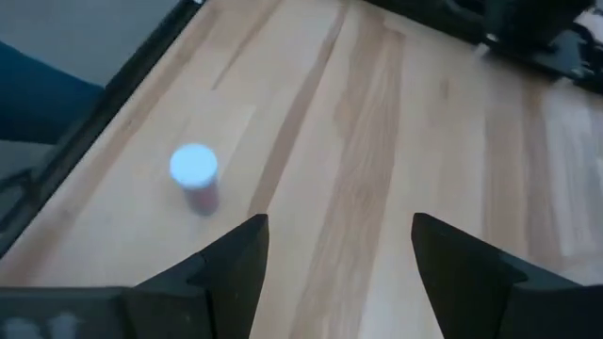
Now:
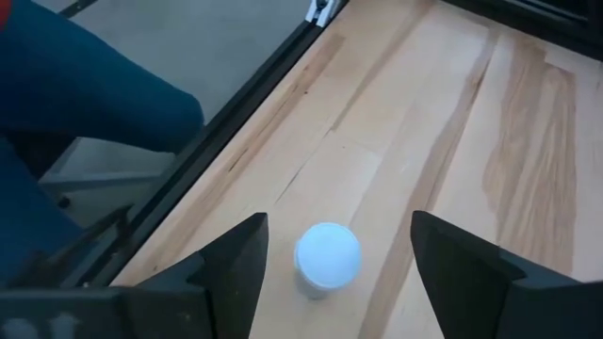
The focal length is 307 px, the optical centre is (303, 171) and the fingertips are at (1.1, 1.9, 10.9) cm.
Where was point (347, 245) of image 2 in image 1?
[207, 156]
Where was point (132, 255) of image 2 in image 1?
[41, 206]
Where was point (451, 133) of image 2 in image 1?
[312, 82]
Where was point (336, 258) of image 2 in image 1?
[199, 162]
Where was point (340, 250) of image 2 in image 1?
[202, 159]
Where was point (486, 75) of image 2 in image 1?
[338, 38]
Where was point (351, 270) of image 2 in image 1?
[211, 167]
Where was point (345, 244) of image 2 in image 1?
[206, 156]
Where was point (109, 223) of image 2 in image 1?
[12, 184]
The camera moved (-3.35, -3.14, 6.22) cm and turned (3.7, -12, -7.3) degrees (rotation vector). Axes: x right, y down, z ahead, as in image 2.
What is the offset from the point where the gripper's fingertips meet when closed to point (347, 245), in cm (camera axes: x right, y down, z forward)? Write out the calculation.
Same point in image 1: (207, 156)
Lens distortion: small
Without the rotation = (207, 156) rotated by (-3.7, 12, 7.3) degrees = (275, 168)
Parallax in y = 168 − 245 = -77 px
Pixels from centre = 168 − 171 = -3 px
Depth = (focal length × move down − pixels from centre × move ahead) / parallax = (307 × (-3.14) − (-3) × 6.22) / (-77) = (-963.98 − (-18.66)) / (-77) = -945.32 / (-77) = 12.3 cm
Right of the camera = (x − centre x) × depth / focal length = (347 − 303) × 12.3 / 307 = 1.8 cm
Down from the camera = (y − centre y) × depth / focal length = (245 − 171) × 12.3 / 307 = 3.0 cm
From the fingertips = (right, down, depth) − fingertips = (1.8, 3.0, 12.3) − (1.1, 1.9, 10.9) = (0.7, 1.1, 1.4) cm
Between the fingers? maybe
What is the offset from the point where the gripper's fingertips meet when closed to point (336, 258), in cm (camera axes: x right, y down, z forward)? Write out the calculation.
Same point in image 1: (199, 162)
Lens distortion: small
Without the rotation = (199, 162) rotated by (-3.7, 12, 7.3) degrees = (267, 173)
Parallax in y = 173 − 258 = -85 px
Pixels from centre = 173 − 171 = 2 px
Depth = (focal length × move down − pixels from centre × move ahead) / parallax = (307 × (-3.14) − 2 × 6.22) / (-85) = (-963.98 − 12.44) / (-85) = -976.42 / (-85) = 11.5 cm
Right of the camera = (x − centre x) × depth / focal length = (336 − 303) × 11.5 / 307 = 1.2 cm
Down from the camera = (y − centre y) × depth / focal length = (258 − 171) × 11.5 / 307 = 3.3 cm
From the fingertips = (right, down, depth) − fingertips = (1.2, 3.3, 11.5) − (1.1, 1.9, 10.9) = (0.1, 1.4, 0.6) cm
Between the fingers? maybe
